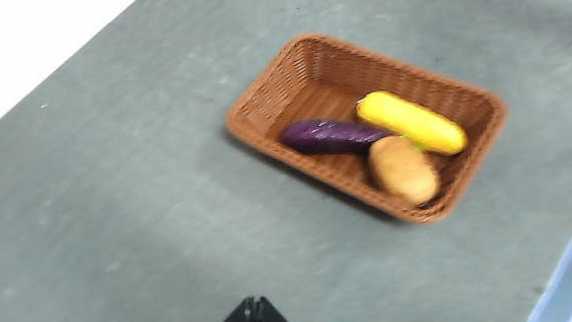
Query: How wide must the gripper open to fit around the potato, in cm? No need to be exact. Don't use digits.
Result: nine centimetres
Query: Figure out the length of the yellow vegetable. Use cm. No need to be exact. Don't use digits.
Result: fourteen centimetres
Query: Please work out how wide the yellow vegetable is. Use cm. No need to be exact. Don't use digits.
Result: four centimetres
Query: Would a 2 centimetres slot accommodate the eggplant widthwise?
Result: no
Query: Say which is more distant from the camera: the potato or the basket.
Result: the basket
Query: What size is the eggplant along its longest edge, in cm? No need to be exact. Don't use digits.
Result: twelve centimetres
